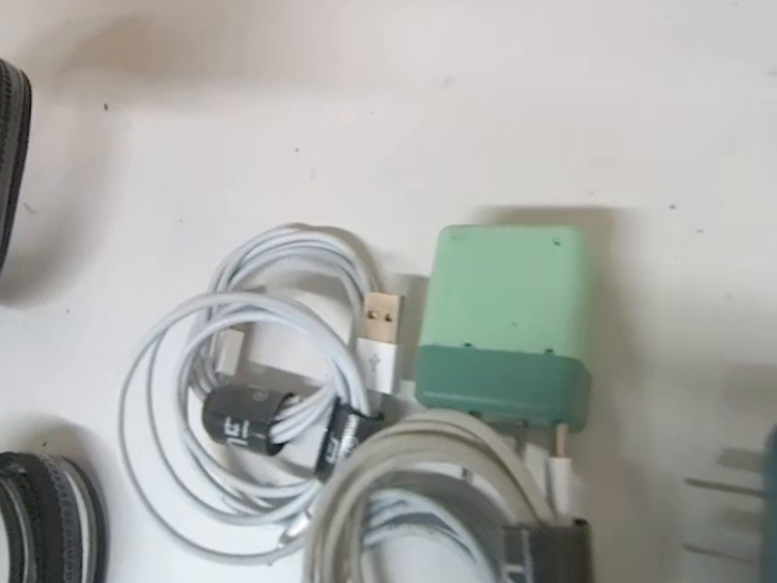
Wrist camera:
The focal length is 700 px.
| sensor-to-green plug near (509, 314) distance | 7 in |
